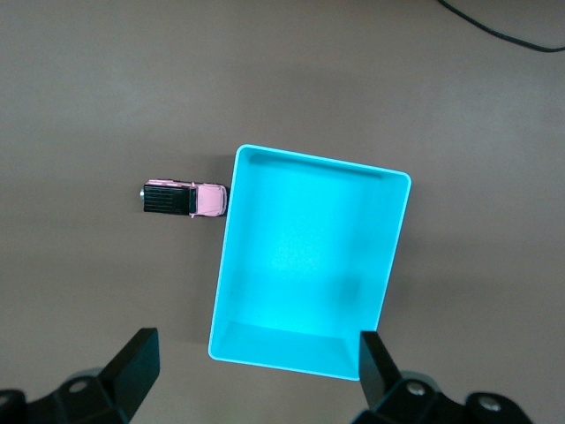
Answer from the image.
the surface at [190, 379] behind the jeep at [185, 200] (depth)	12 centimeters.
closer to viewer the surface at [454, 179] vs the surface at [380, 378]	The surface at [380, 378].
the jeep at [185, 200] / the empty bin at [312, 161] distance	18 centimeters.
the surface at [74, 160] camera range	51 centimeters.
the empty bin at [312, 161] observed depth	49 centimeters.
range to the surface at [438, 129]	50 centimeters.
